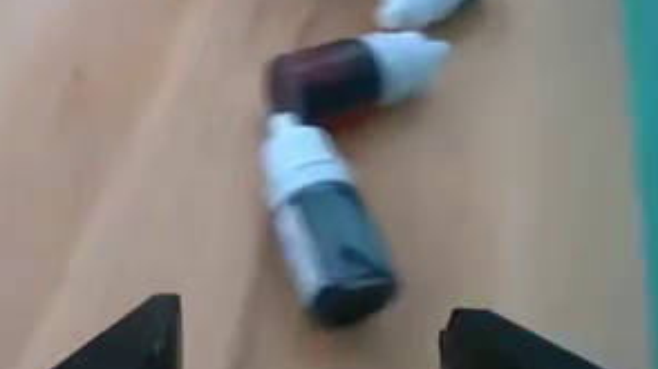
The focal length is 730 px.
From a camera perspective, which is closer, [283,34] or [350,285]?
[350,285]

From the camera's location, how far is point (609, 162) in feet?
0.630

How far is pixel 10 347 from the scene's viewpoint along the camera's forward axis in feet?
0.417

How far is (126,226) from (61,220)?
0.013 meters

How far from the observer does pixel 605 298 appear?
16.4 centimetres

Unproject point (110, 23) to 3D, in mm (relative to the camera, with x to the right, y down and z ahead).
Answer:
(-57, -42, 186)

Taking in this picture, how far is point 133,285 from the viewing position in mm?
141

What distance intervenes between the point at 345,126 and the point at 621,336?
77 mm

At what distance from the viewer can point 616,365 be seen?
0.505 ft

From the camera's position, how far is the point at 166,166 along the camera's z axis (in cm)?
16.1

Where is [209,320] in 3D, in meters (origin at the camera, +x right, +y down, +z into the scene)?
(-0.024, 0.027, 0.140)

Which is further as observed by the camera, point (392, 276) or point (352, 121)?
point (352, 121)

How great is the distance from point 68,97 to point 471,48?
111 mm

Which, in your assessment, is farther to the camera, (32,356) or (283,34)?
(283,34)

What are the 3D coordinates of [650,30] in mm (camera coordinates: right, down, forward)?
(88, -43, 211)

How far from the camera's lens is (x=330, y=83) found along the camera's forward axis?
0.165 metres

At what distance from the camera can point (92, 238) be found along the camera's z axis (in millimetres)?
145

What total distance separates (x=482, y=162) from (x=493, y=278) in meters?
0.034

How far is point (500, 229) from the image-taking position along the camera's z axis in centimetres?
17.0

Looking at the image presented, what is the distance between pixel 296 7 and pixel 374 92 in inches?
1.87

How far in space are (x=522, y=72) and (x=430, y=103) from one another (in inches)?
1.29
